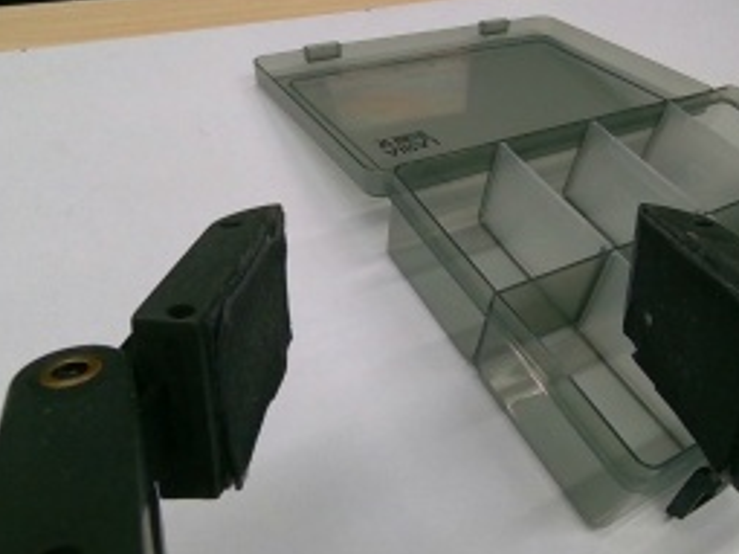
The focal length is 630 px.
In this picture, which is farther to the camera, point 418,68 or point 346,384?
point 418,68

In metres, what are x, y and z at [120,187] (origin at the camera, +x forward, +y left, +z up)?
(0.265, 0.102, 0.037)

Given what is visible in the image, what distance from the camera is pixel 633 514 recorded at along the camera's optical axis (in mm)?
184

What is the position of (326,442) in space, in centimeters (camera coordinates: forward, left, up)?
(19.3, 1.3, -5.0)

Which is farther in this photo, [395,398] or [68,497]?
[395,398]

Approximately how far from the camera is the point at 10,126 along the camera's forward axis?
288mm

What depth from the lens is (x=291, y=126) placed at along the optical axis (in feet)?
1.007

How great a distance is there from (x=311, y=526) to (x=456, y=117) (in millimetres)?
208

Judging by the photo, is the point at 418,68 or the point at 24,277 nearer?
the point at 24,277

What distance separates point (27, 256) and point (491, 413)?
0.173 m

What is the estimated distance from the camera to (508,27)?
383 mm

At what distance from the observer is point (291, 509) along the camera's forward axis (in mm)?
178

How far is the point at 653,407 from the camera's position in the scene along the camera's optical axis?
20.8cm

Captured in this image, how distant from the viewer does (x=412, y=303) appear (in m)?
0.234

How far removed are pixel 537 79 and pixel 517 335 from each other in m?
0.219

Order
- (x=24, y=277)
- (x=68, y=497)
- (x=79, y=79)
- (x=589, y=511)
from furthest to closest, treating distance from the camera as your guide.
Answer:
(x=79, y=79)
(x=24, y=277)
(x=589, y=511)
(x=68, y=497)

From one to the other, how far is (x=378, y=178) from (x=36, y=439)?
178 millimetres

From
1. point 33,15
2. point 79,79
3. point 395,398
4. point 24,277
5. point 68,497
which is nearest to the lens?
point 68,497

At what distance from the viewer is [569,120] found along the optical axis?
1.051 ft

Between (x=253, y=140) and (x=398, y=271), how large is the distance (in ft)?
0.339

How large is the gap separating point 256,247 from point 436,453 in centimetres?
12.0

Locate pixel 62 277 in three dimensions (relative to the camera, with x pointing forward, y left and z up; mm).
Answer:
(229, 108, 0)

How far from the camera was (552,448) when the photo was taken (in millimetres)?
184
